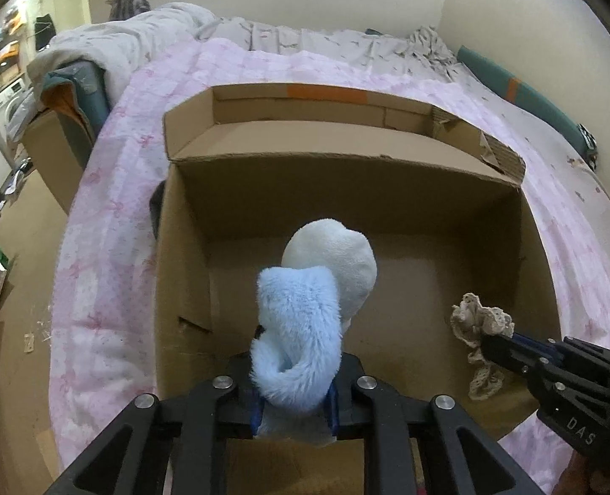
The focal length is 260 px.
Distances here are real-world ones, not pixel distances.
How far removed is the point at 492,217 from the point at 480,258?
47mm

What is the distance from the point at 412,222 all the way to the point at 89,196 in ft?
1.249

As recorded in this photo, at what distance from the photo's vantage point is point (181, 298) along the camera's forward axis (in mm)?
127

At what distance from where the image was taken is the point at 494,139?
0.681ft

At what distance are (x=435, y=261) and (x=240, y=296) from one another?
0.194 m

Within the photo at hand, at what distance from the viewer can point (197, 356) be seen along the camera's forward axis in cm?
14.0

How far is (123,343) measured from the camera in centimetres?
17.9

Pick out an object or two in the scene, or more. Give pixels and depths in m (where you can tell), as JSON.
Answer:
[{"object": "crumpled grey-white duvet", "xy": [129, 45]}, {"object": "open cardboard box", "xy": [184, 272], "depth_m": 0.138}]

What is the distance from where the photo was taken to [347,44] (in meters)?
0.838

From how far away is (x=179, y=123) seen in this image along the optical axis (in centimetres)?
14.2

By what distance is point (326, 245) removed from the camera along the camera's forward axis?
4.13 inches

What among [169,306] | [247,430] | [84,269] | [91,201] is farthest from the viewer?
[91,201]

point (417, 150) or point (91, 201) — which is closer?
point (417, 150)

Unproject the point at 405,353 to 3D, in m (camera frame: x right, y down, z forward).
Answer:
(0.089, 0.091, 0.201)

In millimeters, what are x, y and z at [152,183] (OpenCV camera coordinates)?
(-193, -85, 284)

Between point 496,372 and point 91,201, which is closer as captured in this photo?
point 496,372

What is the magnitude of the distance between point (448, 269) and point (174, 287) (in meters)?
0.252

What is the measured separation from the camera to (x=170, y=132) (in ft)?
0.413
